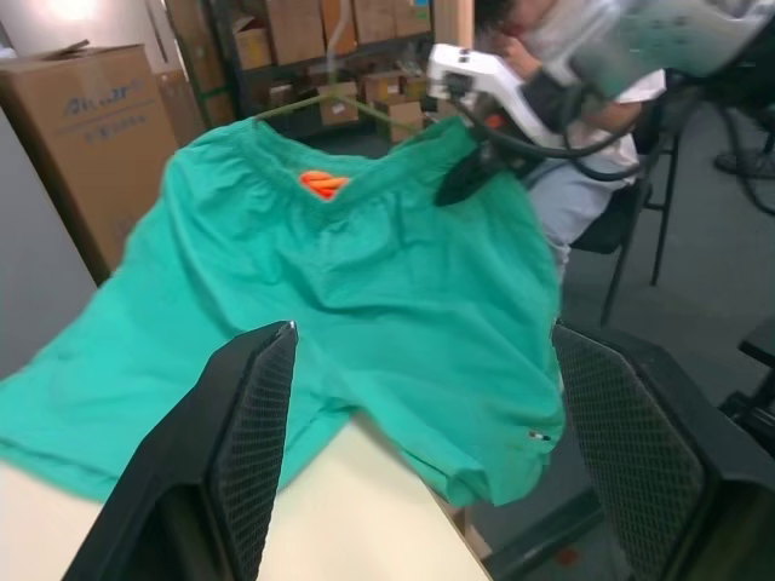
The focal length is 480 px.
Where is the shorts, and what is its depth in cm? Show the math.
Pixel: (362, 279)
Endpoints: (82, 312), (557, 312)
Apparent size = 557 - 82 = 475 px
True size: about 40.0 cm
Distance = focal length * true size / apparent size = 480 * 40.0 / 475 = 40.4 cm
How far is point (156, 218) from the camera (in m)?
0.455
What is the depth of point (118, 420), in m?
0.338
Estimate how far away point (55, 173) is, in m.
1.038
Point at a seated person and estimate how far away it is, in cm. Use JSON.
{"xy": [560, 199], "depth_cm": 102.7}
